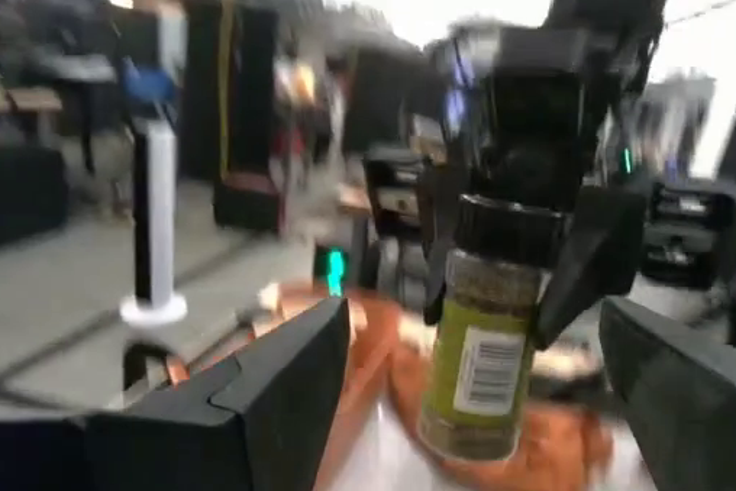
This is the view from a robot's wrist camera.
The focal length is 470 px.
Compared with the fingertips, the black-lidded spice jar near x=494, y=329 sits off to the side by 1.2 cm to the right.
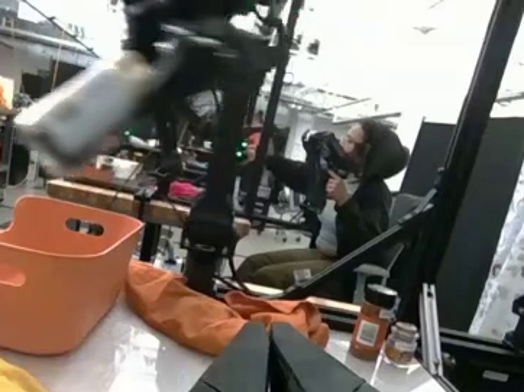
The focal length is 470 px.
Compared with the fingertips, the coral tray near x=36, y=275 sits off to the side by 19.4 cm to the left.
